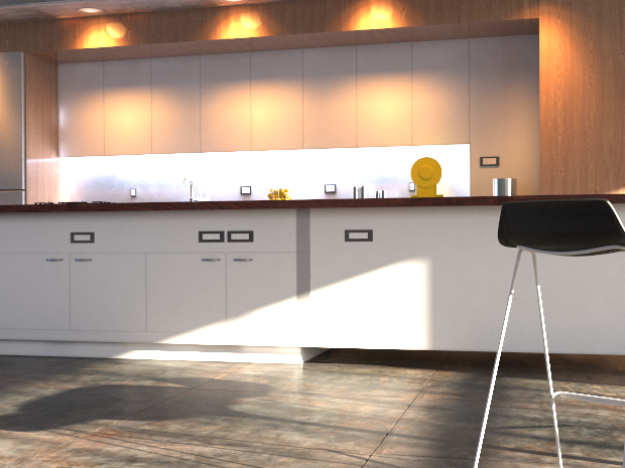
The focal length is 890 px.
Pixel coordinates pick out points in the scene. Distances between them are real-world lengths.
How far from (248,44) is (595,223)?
19.4 ft

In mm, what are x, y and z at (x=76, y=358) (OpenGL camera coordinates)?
(-1468, -777, -5522)

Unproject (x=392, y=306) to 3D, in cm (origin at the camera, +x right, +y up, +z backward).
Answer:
(45, -41, -506)

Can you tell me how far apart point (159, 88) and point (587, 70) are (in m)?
3.80

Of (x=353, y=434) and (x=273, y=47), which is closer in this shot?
(x=353, y=434)

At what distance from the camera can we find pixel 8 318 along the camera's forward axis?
223 inches

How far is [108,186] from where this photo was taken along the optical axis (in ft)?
28.4

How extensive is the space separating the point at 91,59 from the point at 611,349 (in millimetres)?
5605

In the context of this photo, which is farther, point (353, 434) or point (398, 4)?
point (398, 4)

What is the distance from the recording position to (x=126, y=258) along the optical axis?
5.46 m

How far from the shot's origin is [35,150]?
816 centimetres

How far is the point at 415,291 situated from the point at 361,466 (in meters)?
2.25

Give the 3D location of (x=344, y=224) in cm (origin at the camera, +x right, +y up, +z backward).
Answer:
(18, 5, -513)

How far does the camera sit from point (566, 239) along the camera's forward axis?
2281 millimetres

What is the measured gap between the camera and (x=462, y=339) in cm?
496

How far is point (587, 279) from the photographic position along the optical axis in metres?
4.80

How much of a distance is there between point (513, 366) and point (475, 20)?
313 centimetres

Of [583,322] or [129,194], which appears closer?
[583,322]

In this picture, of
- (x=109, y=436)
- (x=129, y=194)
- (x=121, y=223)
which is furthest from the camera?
(x=129, y=194)

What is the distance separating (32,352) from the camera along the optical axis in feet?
18.6

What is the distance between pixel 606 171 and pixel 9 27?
17.4 feet

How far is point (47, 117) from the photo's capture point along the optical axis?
8367 mm

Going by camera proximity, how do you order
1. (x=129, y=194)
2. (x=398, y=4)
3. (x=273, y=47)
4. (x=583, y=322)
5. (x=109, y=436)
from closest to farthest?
(x=109, y=436), (x=583, y=322), (x=398, y=4), (x=273, y=47), (x=129, y=194)
